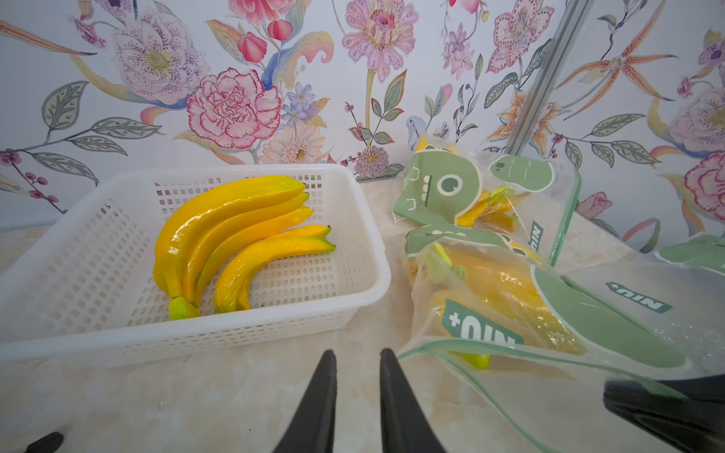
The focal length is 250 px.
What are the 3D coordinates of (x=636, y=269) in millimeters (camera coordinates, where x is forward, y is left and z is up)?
(410, -448, -75)

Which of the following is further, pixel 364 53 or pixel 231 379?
pixel 364 53

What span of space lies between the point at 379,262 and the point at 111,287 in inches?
12.89

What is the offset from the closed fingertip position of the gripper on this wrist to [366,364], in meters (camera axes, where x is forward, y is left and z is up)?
(0.202, -0.008, -0.108)

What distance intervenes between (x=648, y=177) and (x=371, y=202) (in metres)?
0.580

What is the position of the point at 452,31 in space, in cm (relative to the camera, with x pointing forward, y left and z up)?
(52.2, -19.1, 36.4)

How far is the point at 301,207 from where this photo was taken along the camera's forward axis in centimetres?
38.1

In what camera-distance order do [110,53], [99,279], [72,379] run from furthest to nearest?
[110,53] → [99,279] → [72,379]

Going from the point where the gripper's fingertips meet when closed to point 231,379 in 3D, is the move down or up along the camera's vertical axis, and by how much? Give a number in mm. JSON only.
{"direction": "down", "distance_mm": 111}

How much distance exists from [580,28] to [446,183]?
0.531m

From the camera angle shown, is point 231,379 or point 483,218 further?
point 483,218

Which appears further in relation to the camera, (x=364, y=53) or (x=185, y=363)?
(x=364, y=53)

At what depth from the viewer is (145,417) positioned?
9.62 inches

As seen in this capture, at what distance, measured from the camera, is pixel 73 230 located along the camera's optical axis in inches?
11.02

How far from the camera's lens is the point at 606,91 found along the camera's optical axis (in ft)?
1.872

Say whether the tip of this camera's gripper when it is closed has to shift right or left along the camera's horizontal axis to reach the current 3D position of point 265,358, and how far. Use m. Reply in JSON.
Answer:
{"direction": "left", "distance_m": 0.109}

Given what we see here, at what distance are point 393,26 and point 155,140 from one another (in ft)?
1.528

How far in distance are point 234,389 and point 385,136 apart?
520 mm

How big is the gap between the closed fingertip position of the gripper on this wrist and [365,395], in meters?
0.219

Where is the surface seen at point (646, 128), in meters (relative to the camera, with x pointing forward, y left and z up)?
(0.521, -0.591, 0.177)

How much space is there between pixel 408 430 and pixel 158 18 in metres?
0.521

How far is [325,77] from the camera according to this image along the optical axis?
480 mm

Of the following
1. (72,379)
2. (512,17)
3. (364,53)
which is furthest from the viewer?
(512,17)

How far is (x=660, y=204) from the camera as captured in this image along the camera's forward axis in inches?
20.42

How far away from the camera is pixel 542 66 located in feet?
2.168

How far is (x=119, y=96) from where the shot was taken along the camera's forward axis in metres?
0.387

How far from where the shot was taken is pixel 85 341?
194 mm
